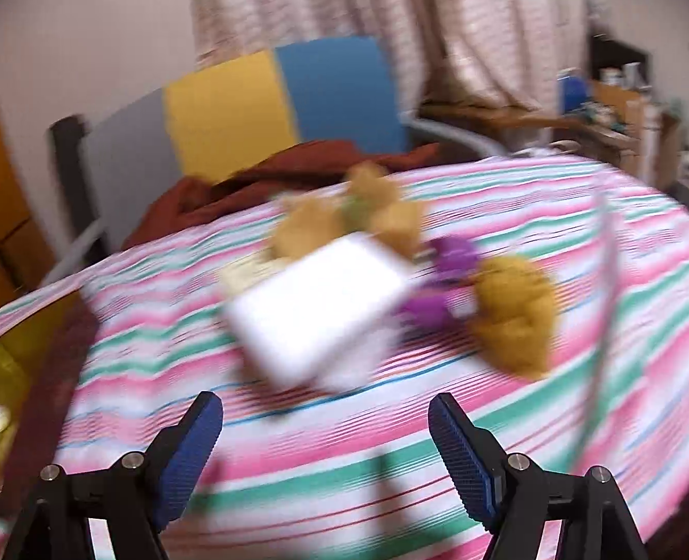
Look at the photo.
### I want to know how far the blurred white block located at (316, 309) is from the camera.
156 mm

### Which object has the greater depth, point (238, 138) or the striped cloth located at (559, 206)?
point (238, 138)

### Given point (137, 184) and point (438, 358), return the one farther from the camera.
point (137, 184)

